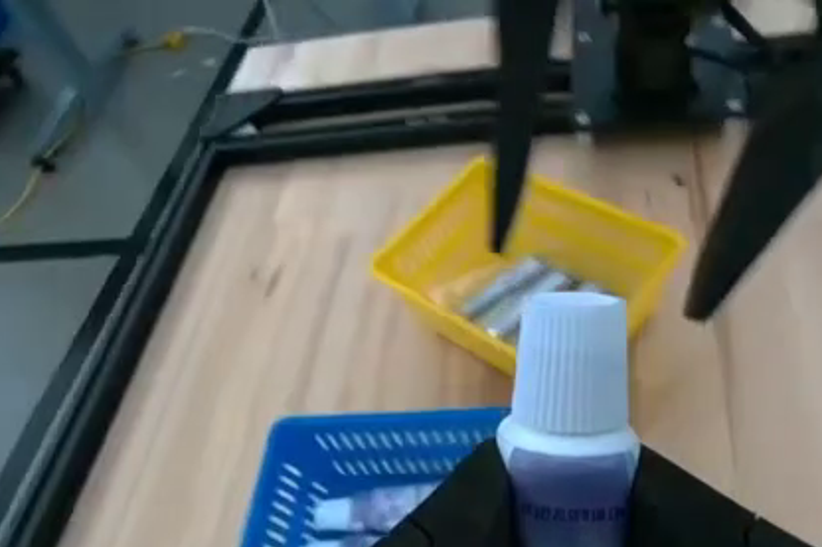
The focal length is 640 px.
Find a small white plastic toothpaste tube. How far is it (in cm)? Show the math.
Location: (568, 441)
Endpoints: (516, 501), (627, 501)
Span in the image = 627 - 516 = 111 px
Physical span ~ 1.5 cm
Distance from the camera = focal length * physical span / span in the image = 640 * 1.5 / 111 = 8.6 cm
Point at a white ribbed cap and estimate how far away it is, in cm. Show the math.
Location: (572, 344)
Endpoints: (518, 363), (627, 363)
Span in the image = 627 - 518 = 109 px
Physical span ~ 1.6 cm
Distance from the camera = focal length * physical span / span in the image = 640 * 1.6 / 109 = 9.4 cm
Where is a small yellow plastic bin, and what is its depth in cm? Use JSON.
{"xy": [615, 249], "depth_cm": 38.1}
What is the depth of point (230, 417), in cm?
40.3
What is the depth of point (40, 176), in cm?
215.0
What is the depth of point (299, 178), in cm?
52.3
